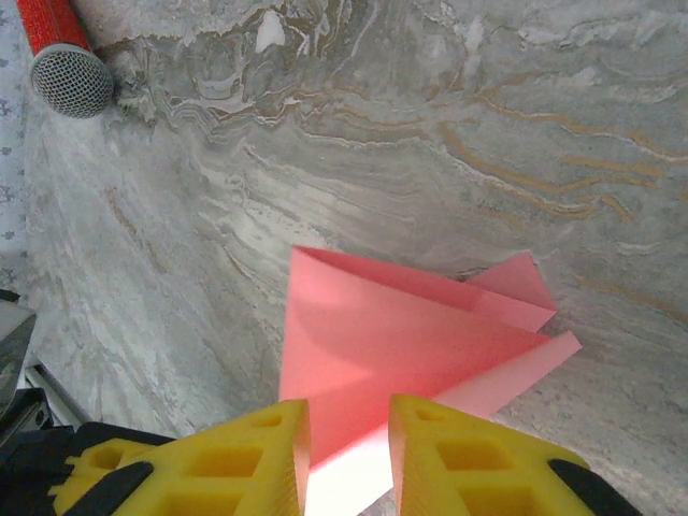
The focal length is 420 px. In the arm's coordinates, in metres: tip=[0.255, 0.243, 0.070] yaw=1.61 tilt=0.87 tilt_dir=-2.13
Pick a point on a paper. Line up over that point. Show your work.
Paper: at (376, 330)
Spot straight below the gripper: (447, 377)
Error right in the image ≈ -0.024 m
Error up in the image ≈ 0.012 m
Image right, in the arm's axes = (cos(yaw), sin(yaw)) = (cos(1.61), sin(1.61)) = (-0.039, 0.999)
Image up, in the arm's axes = (-sin(yaw), cos(yaw)) = (-0.999, -0.039)
Move = error right × image right + error up × image up = -0.024 × (-0.039, 0.999) + 0.012 × (-0.999, -0.039) = (-0.011, -0.024) m
Goal = tip + move = (0.255, 0.243) + (-0.011, -0.024) = (0.244, 0.219) m
Distance to move = √((-0.011)² + (-0.024)²) = 0.026 m
Lined up before the move (within 0.02 m)? 0.026 ≥ 0.02, so no
